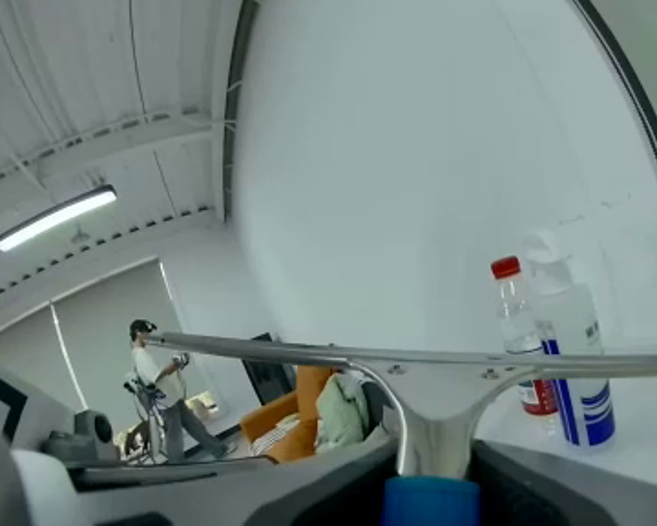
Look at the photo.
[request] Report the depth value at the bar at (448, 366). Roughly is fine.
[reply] 0.11 meters
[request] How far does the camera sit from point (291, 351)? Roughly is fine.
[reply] 0.14 meters
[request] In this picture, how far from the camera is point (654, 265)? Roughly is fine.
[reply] 0.18 meters
